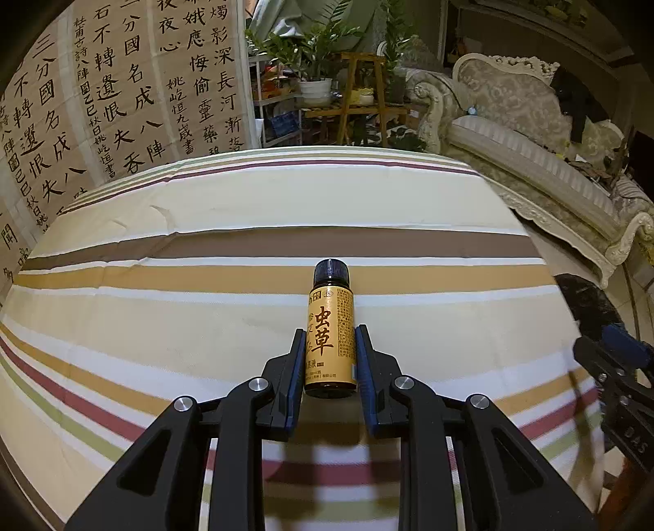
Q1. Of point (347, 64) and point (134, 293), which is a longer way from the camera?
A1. Farther: point (347, 64)

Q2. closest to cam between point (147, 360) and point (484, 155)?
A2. It looks like point (147, 360) is nearer.

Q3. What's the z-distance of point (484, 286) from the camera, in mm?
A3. Maybe 157 mm.

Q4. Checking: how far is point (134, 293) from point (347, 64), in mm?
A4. About 1208 mm apart.

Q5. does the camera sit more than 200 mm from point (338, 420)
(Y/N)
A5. N

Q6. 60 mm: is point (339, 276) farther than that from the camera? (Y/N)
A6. Y

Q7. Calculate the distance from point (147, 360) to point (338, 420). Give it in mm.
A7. Just about 120 mm.

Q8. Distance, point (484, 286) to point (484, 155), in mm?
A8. 1422 mm

